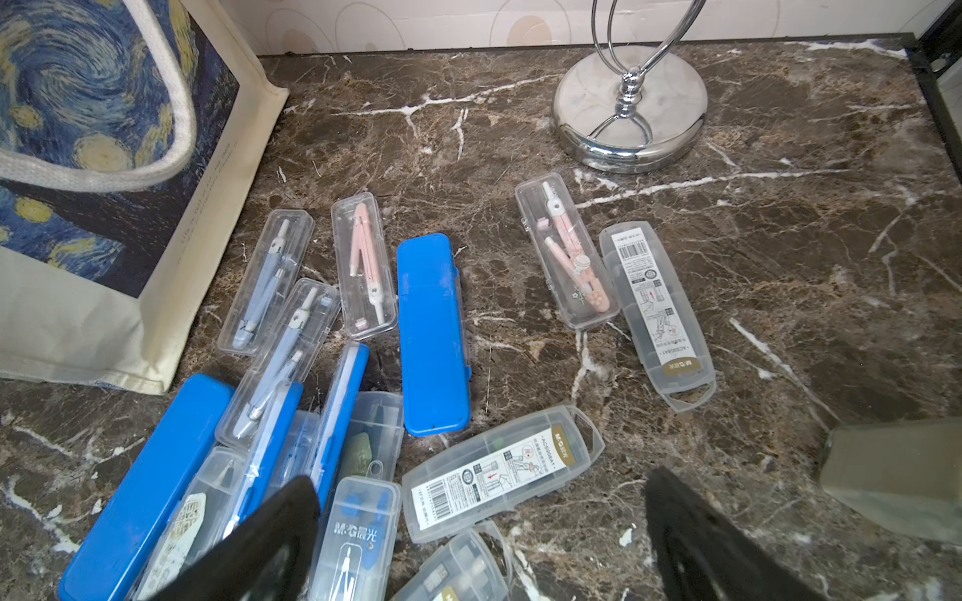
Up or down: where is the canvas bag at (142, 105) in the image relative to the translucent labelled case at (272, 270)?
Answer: up
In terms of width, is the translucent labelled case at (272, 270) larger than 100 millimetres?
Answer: no
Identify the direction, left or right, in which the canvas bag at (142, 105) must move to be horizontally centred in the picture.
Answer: right
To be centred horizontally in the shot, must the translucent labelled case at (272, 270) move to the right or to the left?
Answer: right
